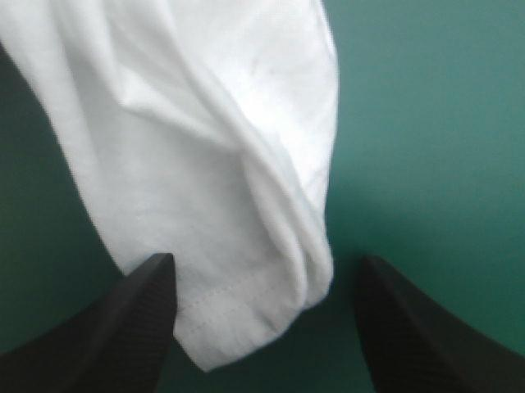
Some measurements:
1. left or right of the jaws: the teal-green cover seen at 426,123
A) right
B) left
A
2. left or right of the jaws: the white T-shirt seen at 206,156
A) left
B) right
A
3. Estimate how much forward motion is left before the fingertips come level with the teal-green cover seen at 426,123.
1.0 cm
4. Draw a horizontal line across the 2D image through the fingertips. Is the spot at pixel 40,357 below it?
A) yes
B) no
A
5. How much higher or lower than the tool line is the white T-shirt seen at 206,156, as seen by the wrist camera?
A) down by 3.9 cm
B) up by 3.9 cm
B
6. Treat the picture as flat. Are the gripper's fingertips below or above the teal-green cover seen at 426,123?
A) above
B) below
B
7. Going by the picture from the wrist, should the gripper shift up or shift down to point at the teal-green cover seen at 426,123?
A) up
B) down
A
